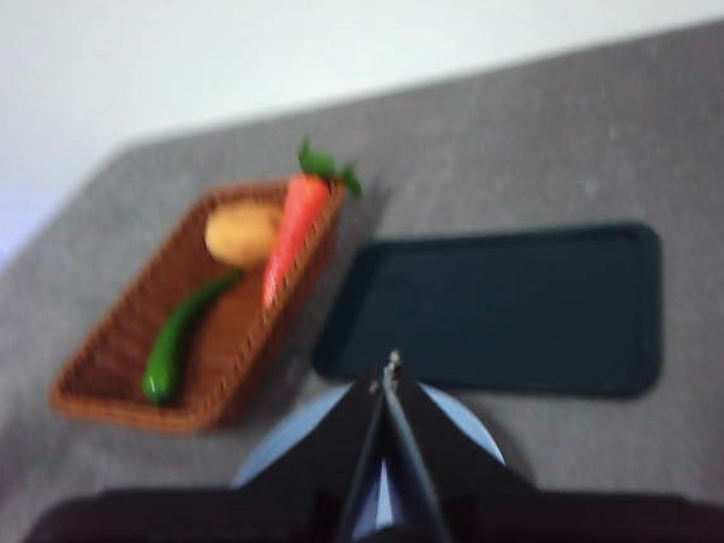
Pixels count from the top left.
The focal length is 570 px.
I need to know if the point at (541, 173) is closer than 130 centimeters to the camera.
Yes.
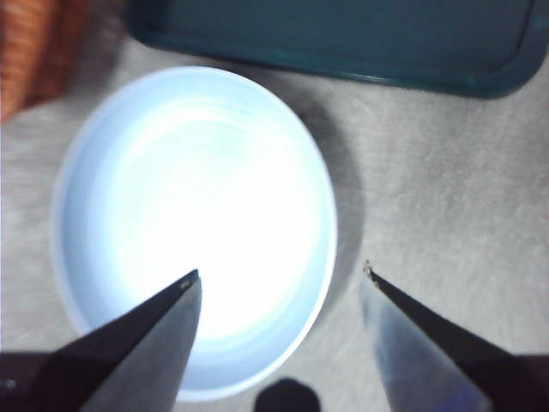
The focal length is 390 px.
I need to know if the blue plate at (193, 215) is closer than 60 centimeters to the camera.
Yes.
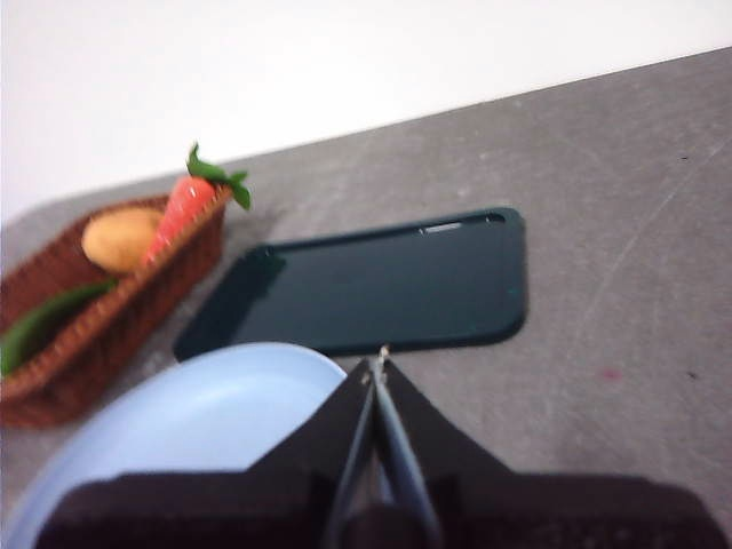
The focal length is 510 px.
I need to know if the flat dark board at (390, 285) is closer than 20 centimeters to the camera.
No.
